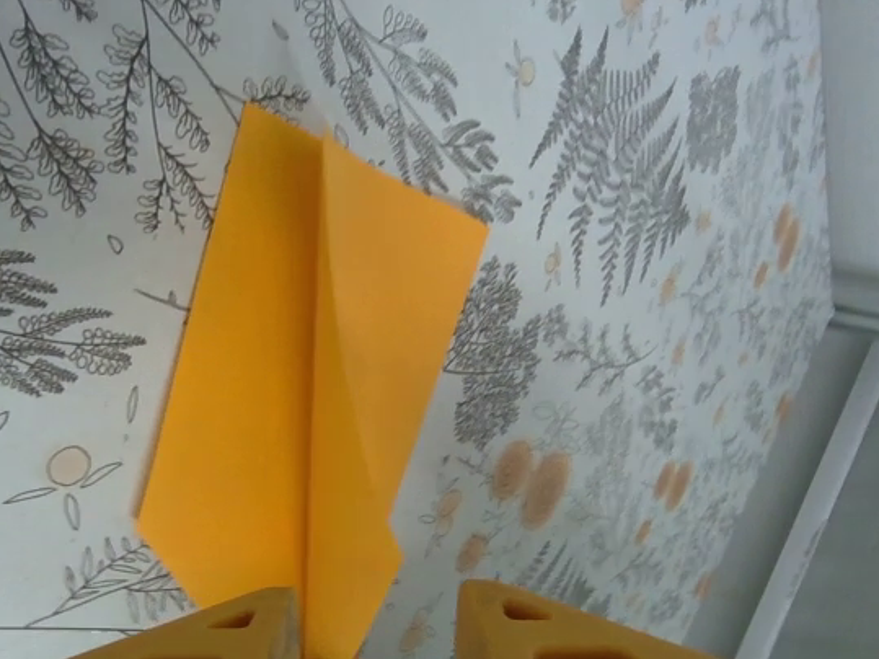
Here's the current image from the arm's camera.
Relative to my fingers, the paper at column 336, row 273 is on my left.
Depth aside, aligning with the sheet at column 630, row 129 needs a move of 0.106 m right and 0.050 m up.
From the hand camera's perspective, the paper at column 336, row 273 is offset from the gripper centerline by 0.022 m up.
